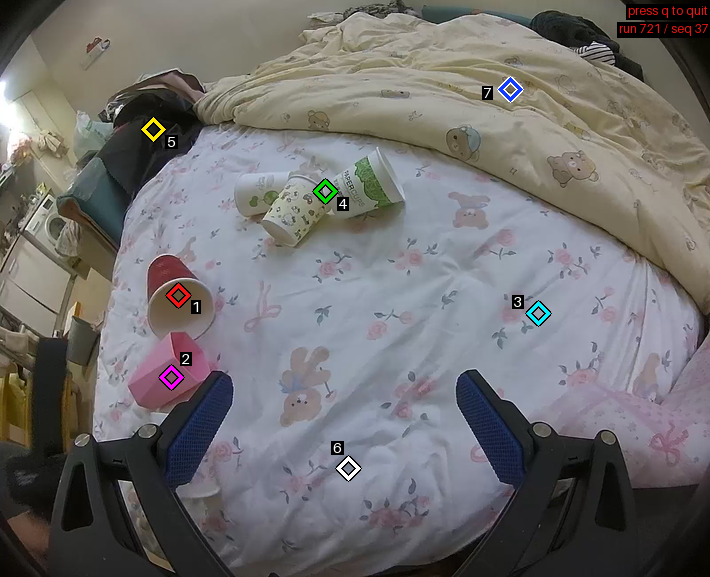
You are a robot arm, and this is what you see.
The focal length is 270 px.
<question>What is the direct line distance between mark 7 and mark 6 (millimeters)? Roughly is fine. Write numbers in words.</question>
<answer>six hundred twenty-six millimetres</answer>
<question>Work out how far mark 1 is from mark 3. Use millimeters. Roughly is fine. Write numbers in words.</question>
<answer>three hundred sixty-eight millimetres</answer>
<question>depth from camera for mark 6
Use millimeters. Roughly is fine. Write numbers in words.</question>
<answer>one hundred eighty-nine millimetres</answer>
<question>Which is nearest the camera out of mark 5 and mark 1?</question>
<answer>mark 1</answer>
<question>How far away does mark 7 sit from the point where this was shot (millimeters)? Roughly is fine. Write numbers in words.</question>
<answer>three hundred twenty-nine millimetres</answer>
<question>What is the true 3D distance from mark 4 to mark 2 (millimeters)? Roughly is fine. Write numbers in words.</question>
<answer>two hundred seventy millimetres</answer>
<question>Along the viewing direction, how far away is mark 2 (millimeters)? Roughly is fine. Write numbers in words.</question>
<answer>two hundred thirty-three millimetres</answer>
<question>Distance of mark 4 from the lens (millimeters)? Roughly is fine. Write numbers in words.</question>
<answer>three hundred six millimetres</answer>
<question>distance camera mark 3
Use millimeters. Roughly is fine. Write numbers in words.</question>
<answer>two hundred two millimetres</answer>
